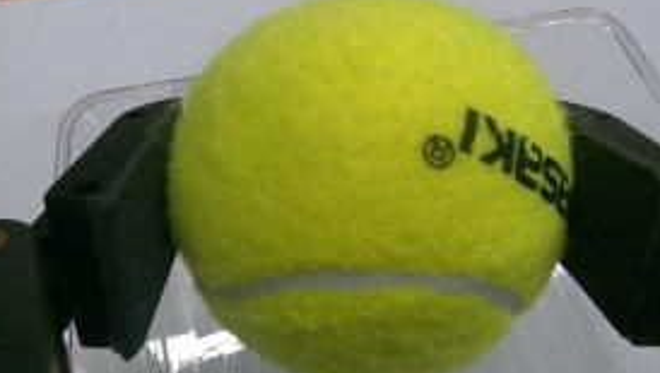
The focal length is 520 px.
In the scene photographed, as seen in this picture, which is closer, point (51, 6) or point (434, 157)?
point (434, 157)

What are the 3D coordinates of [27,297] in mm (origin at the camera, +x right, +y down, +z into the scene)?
(-37, 14, 64)

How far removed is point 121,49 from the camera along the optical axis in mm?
244

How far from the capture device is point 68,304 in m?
0.08

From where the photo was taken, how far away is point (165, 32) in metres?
0.25

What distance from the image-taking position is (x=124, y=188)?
79mm

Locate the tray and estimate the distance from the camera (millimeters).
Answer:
(649, 73), 240 millimeters

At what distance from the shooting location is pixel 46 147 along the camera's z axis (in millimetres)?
218

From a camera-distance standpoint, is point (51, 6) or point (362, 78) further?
point (51, 6)

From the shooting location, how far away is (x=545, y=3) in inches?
10.15

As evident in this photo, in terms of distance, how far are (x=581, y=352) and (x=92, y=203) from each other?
172 mm

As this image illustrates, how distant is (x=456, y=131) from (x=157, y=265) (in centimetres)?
5.6

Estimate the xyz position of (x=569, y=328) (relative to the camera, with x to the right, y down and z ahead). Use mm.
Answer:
(85, 50, 186)

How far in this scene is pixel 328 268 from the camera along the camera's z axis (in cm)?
7.8

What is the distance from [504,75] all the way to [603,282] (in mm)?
40

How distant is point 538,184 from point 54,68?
228mm

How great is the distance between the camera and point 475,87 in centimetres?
7.8

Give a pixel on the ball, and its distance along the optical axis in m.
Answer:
(364,186), 0.075 m

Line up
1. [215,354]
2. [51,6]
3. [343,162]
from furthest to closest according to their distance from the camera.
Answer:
[51,6]
[215,354]
[343,162]
